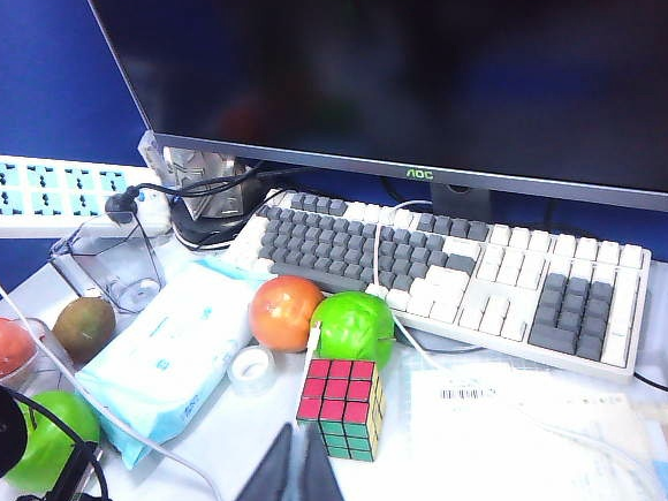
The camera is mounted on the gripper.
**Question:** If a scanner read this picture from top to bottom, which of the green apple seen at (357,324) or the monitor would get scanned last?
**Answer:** the green apple

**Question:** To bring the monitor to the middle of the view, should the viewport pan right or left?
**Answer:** right

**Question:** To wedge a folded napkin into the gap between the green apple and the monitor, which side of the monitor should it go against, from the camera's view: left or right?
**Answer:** left

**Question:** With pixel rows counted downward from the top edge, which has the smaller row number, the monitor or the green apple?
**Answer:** the monitor

